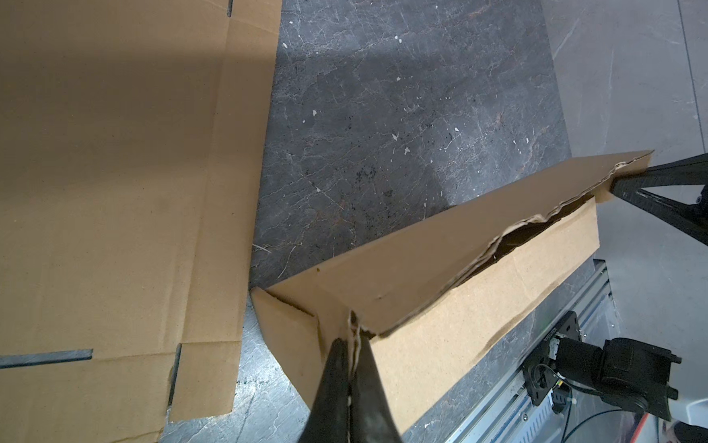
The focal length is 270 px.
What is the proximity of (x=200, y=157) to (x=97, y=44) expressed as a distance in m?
0.102

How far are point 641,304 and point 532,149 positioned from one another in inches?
18.39

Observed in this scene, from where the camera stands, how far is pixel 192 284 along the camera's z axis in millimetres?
223

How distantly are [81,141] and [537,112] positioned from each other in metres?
0.688

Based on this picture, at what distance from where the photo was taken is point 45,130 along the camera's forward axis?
0.587 feet

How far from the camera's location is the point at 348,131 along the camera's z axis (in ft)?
1.003

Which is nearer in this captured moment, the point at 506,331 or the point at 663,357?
the point at 506,331

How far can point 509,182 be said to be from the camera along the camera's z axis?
0.475 metres

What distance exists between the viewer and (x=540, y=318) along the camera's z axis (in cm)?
51.2

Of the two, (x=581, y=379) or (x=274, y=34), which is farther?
(x=581, y=379)

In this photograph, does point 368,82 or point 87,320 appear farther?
point 368,82

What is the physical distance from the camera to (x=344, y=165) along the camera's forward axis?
30.3cm

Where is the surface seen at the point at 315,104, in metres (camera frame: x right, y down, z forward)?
(-0.042, -0.119, 0.285)

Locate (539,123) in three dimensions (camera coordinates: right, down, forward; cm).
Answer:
(37.9, -18.9, 54.4)

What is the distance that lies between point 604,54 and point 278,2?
27.51 inches

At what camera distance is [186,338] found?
0.724 ft

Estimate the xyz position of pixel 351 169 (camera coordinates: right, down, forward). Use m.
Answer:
(-0.003, -0.057, 0.307)

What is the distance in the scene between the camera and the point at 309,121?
28.1 cm

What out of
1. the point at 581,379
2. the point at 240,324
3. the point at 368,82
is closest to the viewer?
the point at 240,324

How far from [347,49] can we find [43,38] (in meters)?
0.257

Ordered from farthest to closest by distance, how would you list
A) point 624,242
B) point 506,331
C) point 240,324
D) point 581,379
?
point 624,242, point 581,379, point 240,324, point 506,331

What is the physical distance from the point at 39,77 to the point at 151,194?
0.321ft

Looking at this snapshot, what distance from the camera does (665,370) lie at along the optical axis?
1.275 feet
